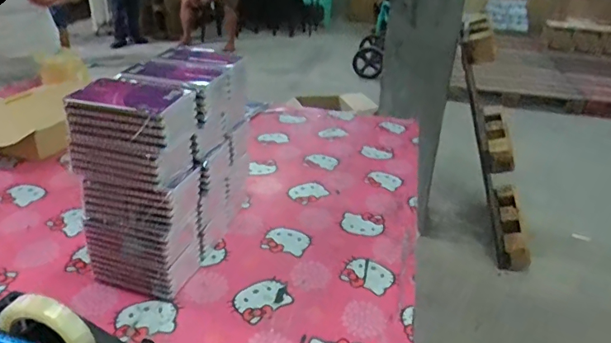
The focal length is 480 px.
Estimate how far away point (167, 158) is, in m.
0.685
